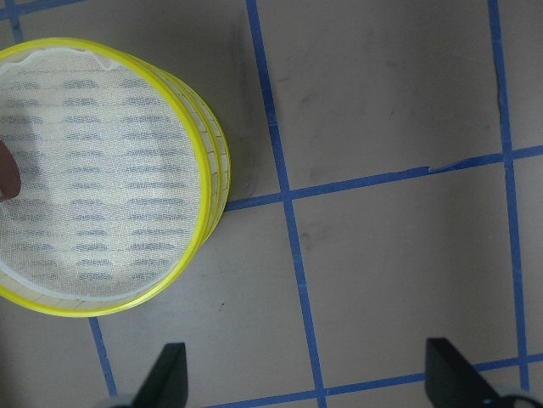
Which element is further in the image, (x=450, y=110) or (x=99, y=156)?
(x=450, y=110)

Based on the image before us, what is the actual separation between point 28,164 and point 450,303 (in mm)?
446

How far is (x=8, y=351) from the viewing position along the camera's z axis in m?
0.461

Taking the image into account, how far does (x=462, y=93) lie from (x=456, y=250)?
0.168 meters

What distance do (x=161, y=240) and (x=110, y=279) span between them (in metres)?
0.058

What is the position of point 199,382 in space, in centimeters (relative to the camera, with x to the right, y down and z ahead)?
(-9.1, 21.4, 46.4)

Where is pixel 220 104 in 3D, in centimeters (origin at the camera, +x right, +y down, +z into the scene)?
(-5.9, -10.1, 40.8)

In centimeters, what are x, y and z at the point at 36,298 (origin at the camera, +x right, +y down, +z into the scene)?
(-20.3, 8.2, 33.1)

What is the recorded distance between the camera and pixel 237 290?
0.443 metres

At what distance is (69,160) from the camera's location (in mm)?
332

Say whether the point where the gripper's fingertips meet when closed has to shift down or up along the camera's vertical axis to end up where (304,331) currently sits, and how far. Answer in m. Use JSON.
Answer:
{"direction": "down", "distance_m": 0.089}

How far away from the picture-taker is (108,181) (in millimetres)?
335

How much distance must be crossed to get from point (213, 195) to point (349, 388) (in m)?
0.300

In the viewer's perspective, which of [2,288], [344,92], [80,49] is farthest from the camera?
[344,92]

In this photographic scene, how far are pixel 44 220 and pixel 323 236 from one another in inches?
10.64

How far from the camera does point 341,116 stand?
408 mm

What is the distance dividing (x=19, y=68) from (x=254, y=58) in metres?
0.206

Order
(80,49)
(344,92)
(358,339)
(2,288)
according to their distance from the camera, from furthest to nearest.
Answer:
(358,339), (344,92), (2,288), (80,49)

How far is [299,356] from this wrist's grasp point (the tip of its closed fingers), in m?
0.321

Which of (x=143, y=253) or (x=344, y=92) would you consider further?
(x=344, y=92)

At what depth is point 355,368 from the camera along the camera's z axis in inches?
18.02

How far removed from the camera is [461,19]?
389 millimetres

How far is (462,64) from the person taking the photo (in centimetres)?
39.7

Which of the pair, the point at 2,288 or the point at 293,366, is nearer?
the point at 2,288

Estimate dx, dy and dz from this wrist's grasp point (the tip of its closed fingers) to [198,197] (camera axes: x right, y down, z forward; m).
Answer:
(-0.077, -0.063, 0.171)

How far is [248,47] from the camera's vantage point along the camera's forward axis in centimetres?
39.7

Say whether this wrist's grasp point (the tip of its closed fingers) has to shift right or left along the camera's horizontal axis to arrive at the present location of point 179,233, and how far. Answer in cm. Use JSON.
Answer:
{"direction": "left", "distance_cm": 9.4}
